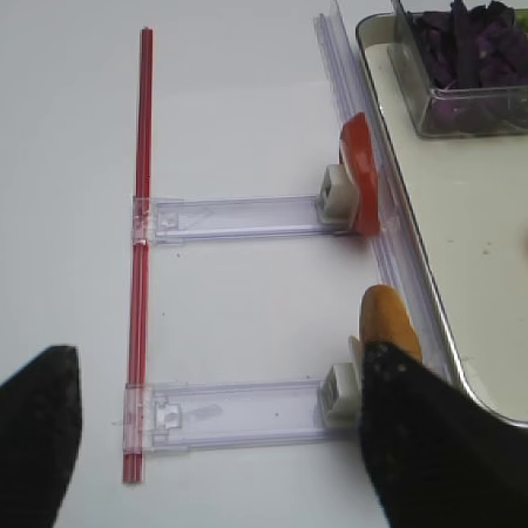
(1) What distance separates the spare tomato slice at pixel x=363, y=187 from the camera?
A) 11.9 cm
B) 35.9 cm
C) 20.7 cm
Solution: B
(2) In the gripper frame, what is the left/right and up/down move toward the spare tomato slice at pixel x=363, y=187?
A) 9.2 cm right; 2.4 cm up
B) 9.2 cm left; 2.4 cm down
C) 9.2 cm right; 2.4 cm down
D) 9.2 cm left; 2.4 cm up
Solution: C
